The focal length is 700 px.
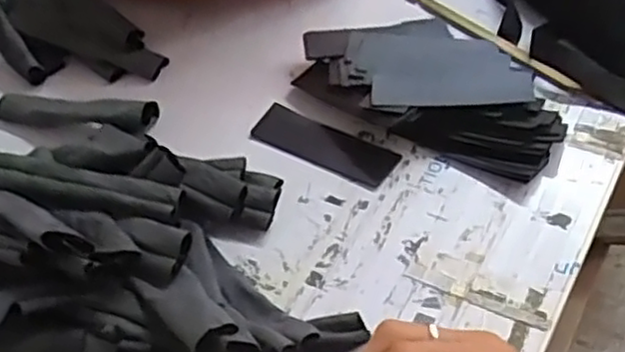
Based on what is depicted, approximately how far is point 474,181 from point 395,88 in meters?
0.115

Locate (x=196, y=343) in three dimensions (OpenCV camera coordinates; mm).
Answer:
(-80, 117, 493)

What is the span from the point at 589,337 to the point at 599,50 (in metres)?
0.798

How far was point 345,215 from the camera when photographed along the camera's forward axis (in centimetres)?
63.4

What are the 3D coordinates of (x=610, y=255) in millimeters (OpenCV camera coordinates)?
(639, 169, 1441)

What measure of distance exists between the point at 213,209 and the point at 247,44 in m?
0.258

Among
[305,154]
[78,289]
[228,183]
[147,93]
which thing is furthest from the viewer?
[147,93]

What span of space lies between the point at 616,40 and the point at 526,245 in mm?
251

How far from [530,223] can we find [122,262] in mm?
340

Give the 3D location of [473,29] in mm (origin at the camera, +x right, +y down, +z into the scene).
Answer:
(179, -160, 776)

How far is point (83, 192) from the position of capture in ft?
1.991

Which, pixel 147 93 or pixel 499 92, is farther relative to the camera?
pixel 147 93

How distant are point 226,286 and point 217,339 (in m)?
0.088

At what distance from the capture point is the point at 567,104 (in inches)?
26.83

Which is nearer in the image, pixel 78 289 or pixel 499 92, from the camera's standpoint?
pixel 78 289

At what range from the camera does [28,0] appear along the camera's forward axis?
0.877 meters

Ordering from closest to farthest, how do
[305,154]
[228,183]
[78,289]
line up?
[78,289], [228,183], [305,154]

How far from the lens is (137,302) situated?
0.549m

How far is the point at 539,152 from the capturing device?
24.44 inches

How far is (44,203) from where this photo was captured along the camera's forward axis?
24.15 inches

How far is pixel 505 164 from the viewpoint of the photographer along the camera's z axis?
24.73 inches

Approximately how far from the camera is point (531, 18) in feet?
2.531

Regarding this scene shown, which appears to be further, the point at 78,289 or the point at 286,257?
the point at 286,257
